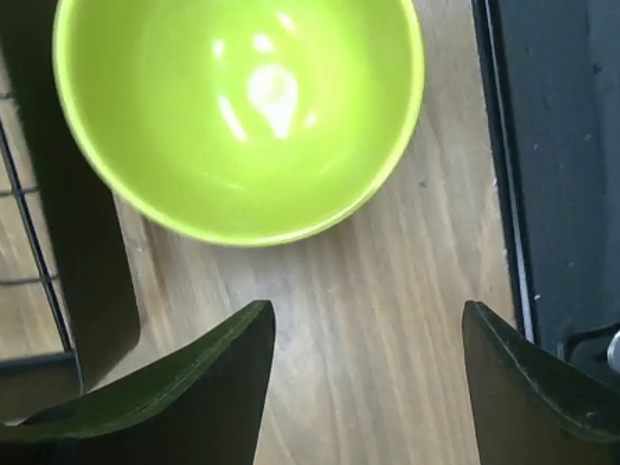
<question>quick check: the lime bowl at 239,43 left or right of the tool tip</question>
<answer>Going by the photo, left.</answer>
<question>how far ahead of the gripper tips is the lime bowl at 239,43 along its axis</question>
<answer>About 11.7cm along the axis.</answer>
